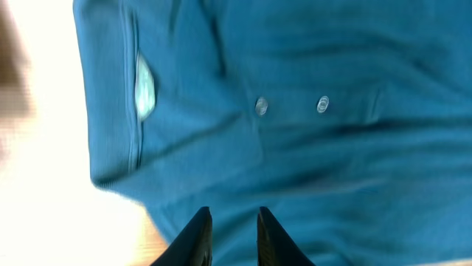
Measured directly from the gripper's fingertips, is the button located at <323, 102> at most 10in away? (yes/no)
yes
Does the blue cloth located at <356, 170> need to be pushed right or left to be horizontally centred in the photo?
left
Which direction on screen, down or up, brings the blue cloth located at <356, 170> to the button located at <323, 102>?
up
